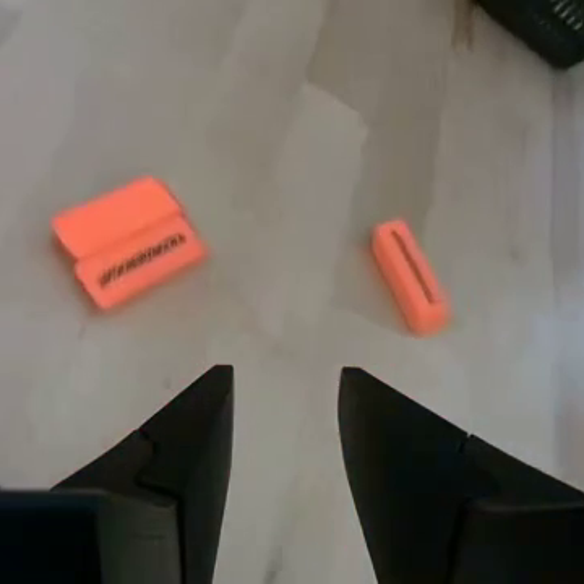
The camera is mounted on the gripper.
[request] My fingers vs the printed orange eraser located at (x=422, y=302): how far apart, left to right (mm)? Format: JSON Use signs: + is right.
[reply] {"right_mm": 82}
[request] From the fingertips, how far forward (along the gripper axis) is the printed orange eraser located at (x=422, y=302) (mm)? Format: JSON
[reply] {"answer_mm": 145}
